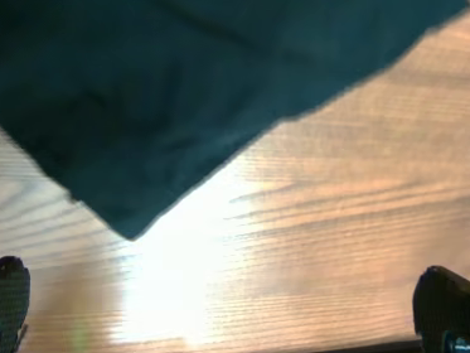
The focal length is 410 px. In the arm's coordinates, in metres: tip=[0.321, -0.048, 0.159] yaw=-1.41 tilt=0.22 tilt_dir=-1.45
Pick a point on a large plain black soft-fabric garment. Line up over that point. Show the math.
Large plain black soft-fabric garment: pixel (143, 30)
Spot straight below the gripper: (163, 67)
Offset right in the image ≈ -0.010 m
Offset up in the image ≈ 0.022 m
Image right, in the arm's axes = (cos(yaw), sin(yaw)) = (cos(-1.41), sin(-1.41)) = (0.160, -0.987)
Image up, in the arm's axes = (-sin(yaw), cos(yaw)) = (0.987, 0.160)
Move = offset right × image right + offset up × image up = -0.010 × (0.160, -0.987) + 0.022 × (0.987, 0.160) = (0.020, 0.013) m
New position = tip + move = (0.321, -0.048) + (0.020, 0.013) = (0.341, -0.035) m
Distance to move = √(0.020² + 0.013²) = 0.024 m
Lined up before moving (within 0.02 m)? 0.024 ≥ 0.02, so no
